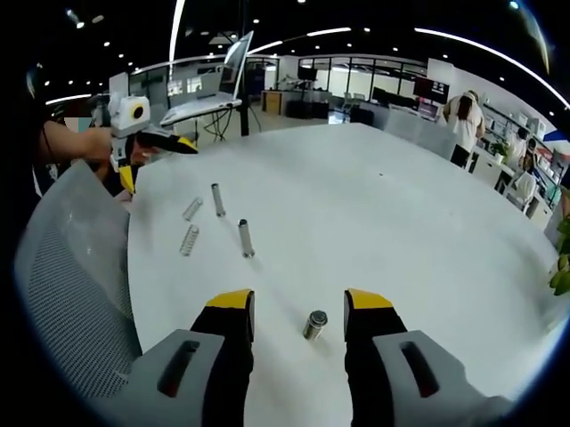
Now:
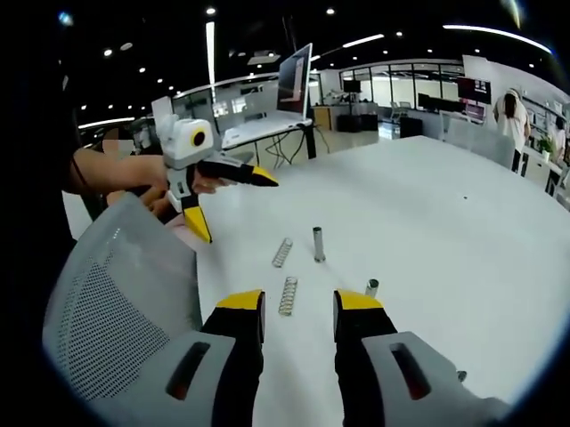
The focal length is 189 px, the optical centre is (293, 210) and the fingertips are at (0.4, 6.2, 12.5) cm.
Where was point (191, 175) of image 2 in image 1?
[130, 144]
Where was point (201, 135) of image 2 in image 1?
[140, 110]
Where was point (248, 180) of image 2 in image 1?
[175, 149]
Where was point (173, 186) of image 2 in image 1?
[114, 151]
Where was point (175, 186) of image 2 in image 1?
[116, 151]
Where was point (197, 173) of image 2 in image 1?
[136, 143]
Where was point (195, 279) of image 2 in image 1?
[126, 236]
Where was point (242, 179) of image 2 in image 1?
[170, 148]
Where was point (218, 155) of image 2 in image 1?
[153, 127]
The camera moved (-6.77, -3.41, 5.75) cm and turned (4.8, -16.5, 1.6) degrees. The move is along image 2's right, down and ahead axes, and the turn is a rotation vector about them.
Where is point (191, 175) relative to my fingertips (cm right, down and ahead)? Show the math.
In image 1: (130, 144)
Lens distortion: too large to triangulate
Depth by eye ≈ 24.8 cm
Right of the camera ≈ -15.2 cm
Down from the camera ≈ -5.1 cm
From the fingertips = (right, down, depth) - fingertips = (-15.2, -5.1, 24.8) - (0.4, 6.2, 12.5) = (-15.6, -11.3, 12.3) cm
Would the fingertips close on that exact spot? no
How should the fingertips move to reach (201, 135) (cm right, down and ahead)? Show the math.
In image 1: (140, 110)
Lens distortion: too large to triangulate
Depth by eye ≈ 22.5 cm
Right of the camera ≈ -12.7 cm
Down from the camera ≈ -10.3 cm
From the fingertips = (right, down, depth) - fingertips = (-12.7, -10.3, 22.5) - (0.4, 6.2, 12.5) = (-13.1, -16.5, 10.0) cm
Would the fingertips close on that exact spot? no
